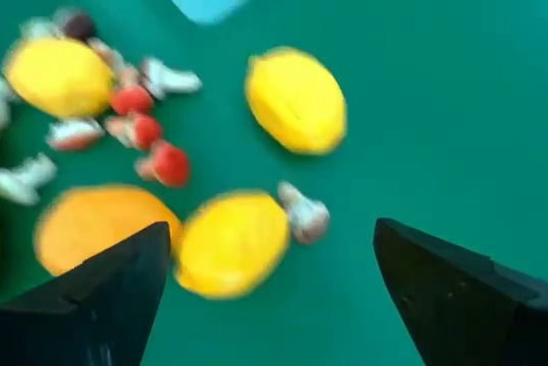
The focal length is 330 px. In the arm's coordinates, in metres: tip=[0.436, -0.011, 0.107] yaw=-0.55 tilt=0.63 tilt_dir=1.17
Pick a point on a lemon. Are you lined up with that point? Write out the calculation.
Lemon: at (231, 242)
Spot straight below the gripper: (270, 253)
Error right in the picture ≈ -0.021 m
Error up in the picture ≈ 0.006 m
Picture right, in the arm's axes = (cos(yaw), sin(yaw)) = (cos(-0.55), sin(-0.55)) = (0.853, -0.523)
Picture up, in the arm's axes = (-sin(yaw), cos(yaw)) = (0.523, 0.853)
Move = error right × picture right + error up × picture up = -0.021 × (0.853, -0.523) + 0.006 × (0.523, 0.853) = (-0.015, 0.016) m
New position = tip + move = (0.436, -0.011) + (-0.015, 0.016) = (0.421, 0.005) m
Distance to move = √((-0.015)² + 0.016²) = 0.022 m
Lined up (within 0.02 m)? 0.022 ≥ 0.02, so no
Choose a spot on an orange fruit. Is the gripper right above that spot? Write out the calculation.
Orange fruit: at (105, 226)
Spot straight below the gripper: (270, 253)
Error right in the picture ≈ -0.095 m
Error up in the picture ≈ 0.016 m
Picture right, in the arm's axes = (cos(yaw), sin(yaw)) = (cos(-0.55), sin(-0.55)) = (0.853, -0.523)
Picture up, in the arm's axes = (-sin(yaw), cos(yaw)) = (0.523, 0.853)
Move = error right × picture right + error up × picture up = -0.095 × (0.853, -0.523) + 0.016 × (0.523, 0.853) = (-0.073, 0.063) m
New position = tip + move = (0.436, -0.011) + (-0.073, 0.063) = (0.363, 0.052) m
Distance to move = √((-0.073)² + 0.063²) = 0.096 m
Lined up (within 0.02 m)? 0.096 ≥ 0.02, so no
